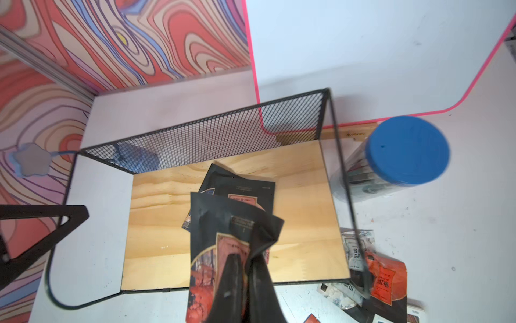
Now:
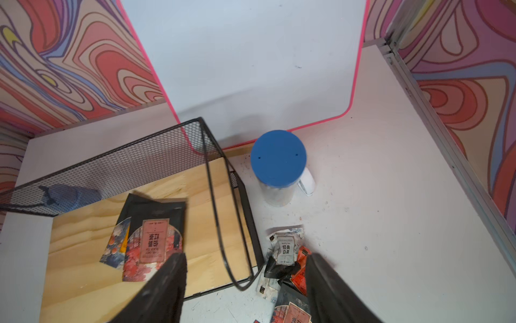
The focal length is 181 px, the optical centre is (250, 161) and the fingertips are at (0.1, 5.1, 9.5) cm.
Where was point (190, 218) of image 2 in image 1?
[278, 201]
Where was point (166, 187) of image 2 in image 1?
[251, 163]
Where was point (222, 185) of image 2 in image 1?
[318, 171]
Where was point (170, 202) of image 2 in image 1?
[257, 180]
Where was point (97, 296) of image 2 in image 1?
[179, 260]
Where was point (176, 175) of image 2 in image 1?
[262, 152]
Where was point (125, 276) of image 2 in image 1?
[209, 247]
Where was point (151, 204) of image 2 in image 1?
[236, 179]
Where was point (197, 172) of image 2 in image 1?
[286, 152]
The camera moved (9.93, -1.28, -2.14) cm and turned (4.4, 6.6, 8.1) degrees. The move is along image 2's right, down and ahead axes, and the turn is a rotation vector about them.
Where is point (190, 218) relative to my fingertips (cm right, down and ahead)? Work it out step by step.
In image 1: (278, 201)
Lens distortion: small
Corrected for the turn = (278, 201) rotated by (-4.4, -6.6, -8.1) degrees = (264, 212)
Parallax in x = 264 - 190 = 74 px
Pixels from centre = 264 - 250 = 14 px
Depth = (focal length * move right - pixels from centre * move ahead) / parallax = (181 * 9.93 - 14 * (-2.14)) / 74 = (1797.33 - (-29.96)) / 74 = 1827.29 / 74 = 24.7 cm
Right of the camera ≈ -8.1 cm
Down from the camera ≈ 7.2 cm
Offset = (right, down, depth) - fingertips = (-8.1, 7.2, 24.7) - (0.1, 5.1, 9.5) = (-8.2, 2.1, 15.2) cm
Between the fingers? no
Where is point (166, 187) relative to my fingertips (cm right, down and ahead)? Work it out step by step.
In image 1: (251, 163)
Lens distortion: small
Corrected for the turn = (251, 163) rotated by (-4.4, -6.6, -8.1) degrees = (231, 178)
Parallax in x = 231 - 166 = 65 px
Pixels from centre = 231 - 250 = -19 px
Depth = (focal length * move right - pixels from centre * move ahead) / parallax = (181 * 9.93 - (-19) * (-2.14)) / 65 = (1797.33 - 40.66) / 65 = 1756.67 / 65 = 27.0 cm
Right of the camera ≈ -12.6 cm
Down from the camera ≈ 3.6 cm
Offset = (right, down, depth) - fingertips = (-12.6, 3.6, 27.0) - (0.1, 5.1, 9.5) = (-12.7, -1.5, 17.5) cm
Between the fingers? no
